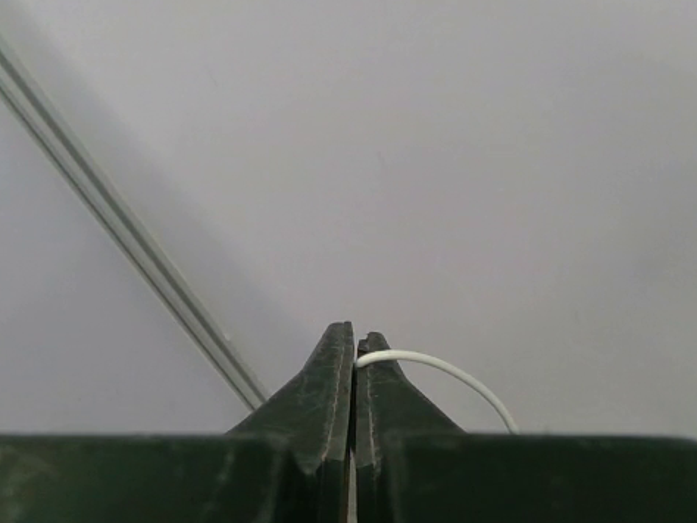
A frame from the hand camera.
Q1. closest to cam between the surface at (377, 203) and the surface at (322, 410)? Answer in a sentence.
A1. Between the surface at (322, 410) and the surface at (377, 203), the nearer to the camera turns out to be the surface at (322, 410).

Q2. Range to the surface at (13, 278) in inches? Answer in a sentence.
A2. Looking through the camera, the surface at (13, 278) is about 24.0 inches away.

Q3. Estimate depth: the surface at (672, 410). Measure in inches. Answer in a sentence.
A3. The surface at (672, 410) appears at a camera distance of 17.2 inches.

Q4. is the surface at (441, 347) behind the surface at (605, 385) depth-wise
Reply YES or NO.
A4. YES.

Q5. Please tell me the depth of the surface at (591, 313) as seen from the camera. Measure in inches. Answer in a sentence.
A5. The distance between the camera and the surface at (591, 313) comes out to 16.3 inches.

Q6. So how far is the surface at (322, 410) from the surface at (441, 347) in inches? Answer in a sentence.
A6. In the real scene, the surface at (322, 410) and the surface at (441, 347) are separated by 18.1 inches, point to point.

